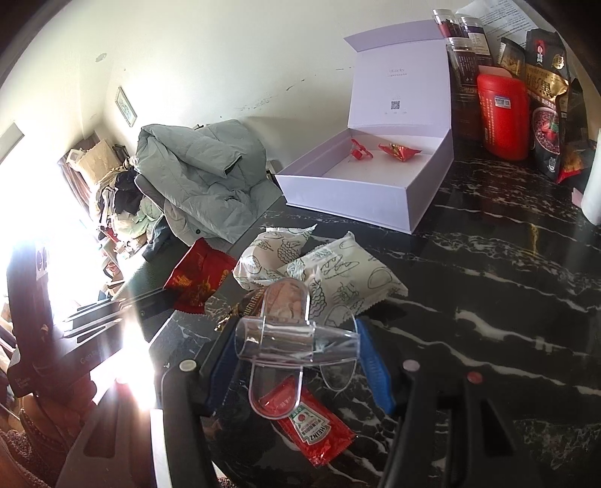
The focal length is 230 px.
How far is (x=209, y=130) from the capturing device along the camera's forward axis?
2.702ft

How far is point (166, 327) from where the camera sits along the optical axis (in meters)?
0.29

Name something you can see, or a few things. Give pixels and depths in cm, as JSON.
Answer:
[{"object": "ketchup sachet", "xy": [312, 424], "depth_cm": 13.7}, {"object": "packet", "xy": [199, 280], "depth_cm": 20.1}]

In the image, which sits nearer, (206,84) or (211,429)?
(211,429)

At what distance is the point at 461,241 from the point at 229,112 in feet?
3.42

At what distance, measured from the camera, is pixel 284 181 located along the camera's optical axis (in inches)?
13.68

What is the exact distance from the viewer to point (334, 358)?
10.5 centimetres

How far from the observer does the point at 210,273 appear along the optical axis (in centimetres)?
20.6

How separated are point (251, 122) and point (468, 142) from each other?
832 mm

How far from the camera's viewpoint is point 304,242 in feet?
0.87

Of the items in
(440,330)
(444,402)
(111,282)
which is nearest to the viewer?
(444,402)

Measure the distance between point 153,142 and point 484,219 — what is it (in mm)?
1006

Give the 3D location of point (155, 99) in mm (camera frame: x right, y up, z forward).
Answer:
(-936, 1053, 1022)

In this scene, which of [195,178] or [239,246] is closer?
[239,246]

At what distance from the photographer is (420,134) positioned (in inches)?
12.90

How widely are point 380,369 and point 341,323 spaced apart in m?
0.10

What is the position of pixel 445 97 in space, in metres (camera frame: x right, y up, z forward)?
(0.255, 0.282, 0.264)

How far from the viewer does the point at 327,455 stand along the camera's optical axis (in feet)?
0.39
